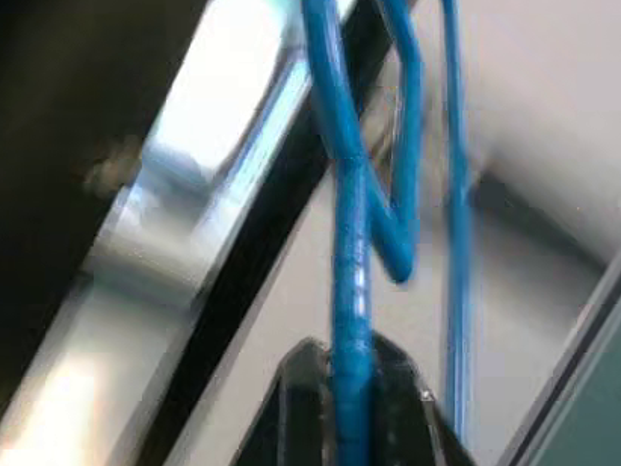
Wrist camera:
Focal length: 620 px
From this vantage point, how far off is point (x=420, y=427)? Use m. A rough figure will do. ~0.08 metres.
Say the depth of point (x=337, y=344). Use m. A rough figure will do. ~0.09 metres.
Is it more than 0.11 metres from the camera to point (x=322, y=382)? Nope.
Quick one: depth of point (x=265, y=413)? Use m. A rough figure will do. ~0.08 metres.
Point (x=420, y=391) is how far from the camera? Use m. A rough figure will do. ~0.08 metres.
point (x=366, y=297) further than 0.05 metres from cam Yep.
